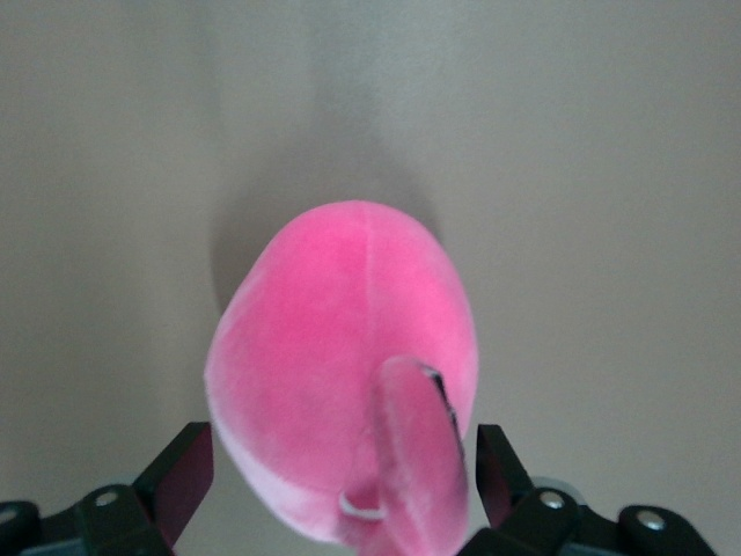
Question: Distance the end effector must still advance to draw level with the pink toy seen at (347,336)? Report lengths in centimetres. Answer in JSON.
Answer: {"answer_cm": 3.1}

